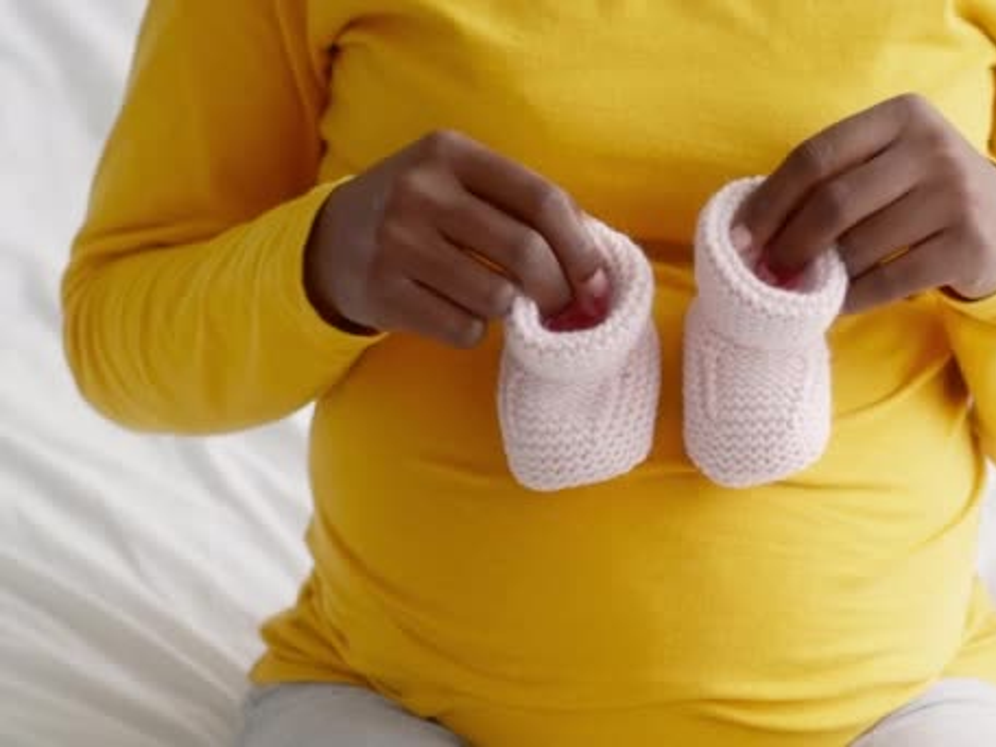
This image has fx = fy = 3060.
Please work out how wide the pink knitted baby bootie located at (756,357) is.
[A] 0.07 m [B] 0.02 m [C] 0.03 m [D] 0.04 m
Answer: [A] 0.07 m
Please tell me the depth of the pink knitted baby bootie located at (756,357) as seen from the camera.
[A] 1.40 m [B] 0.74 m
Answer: [A] 1.40 m
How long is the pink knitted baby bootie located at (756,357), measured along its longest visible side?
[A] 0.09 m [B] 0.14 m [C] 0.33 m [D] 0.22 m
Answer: [B] 0.14 m
